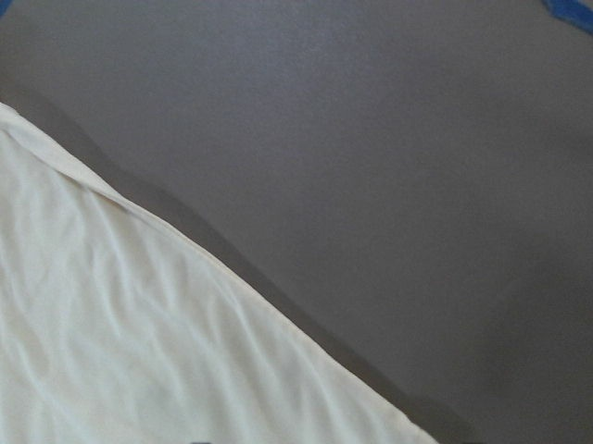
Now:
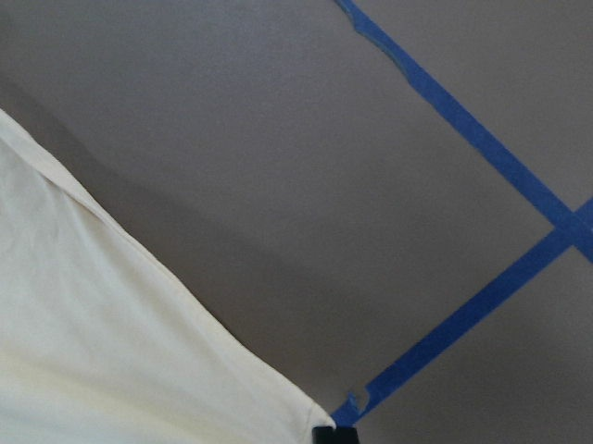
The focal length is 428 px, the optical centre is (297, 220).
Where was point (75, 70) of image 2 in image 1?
[176, 102]
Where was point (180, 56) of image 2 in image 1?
[306, 73]
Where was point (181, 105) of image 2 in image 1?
[313, 133]
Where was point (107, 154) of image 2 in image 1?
[223, 200]
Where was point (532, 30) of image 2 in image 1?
out of view
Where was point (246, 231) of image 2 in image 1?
[420, 290]
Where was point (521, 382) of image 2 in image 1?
out of view
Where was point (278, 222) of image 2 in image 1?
[464, 277]
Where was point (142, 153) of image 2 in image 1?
[268, 196]
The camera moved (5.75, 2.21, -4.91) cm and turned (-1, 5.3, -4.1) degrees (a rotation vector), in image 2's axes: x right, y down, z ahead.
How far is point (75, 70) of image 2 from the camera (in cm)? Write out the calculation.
Same point in image 1: (176, 102)
Lens distortion: small
Without the rotation = (176, 102) rotated by (1, -5.3, 4.1) degrees = (141, 80)
Parallax in x = 141 - 75 = 66 px
Pixels from centre = 141 - 297 = -156 px
Depth = (focal length * move right - pixels from centre * move ahead) / parallax = (428 * 5.75 - (-156) * (-4.91)) / 66 = (2461 - 765.96) / 66 = 1695.04 / 66 = 25.7 cm
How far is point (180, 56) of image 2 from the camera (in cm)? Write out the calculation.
Same point in image 1: (306, 73)
Lens distortion: small
Without the rotation = (306, 73) rotated by (1, -5.3, 4.1) degrees = (277, 64)
Parallax in x = 277 - 180 = 97 px
Pixels from centre = 277 - 297 = -20 px
Depth = (focal length * move right - pixels from centre * move ahead) / parallax = (428 * 5.75 - (-20) * (-4.91)) / 97 = (2461 - 98.2) / 97 = 2362.8 / 97 = 24.4 cm
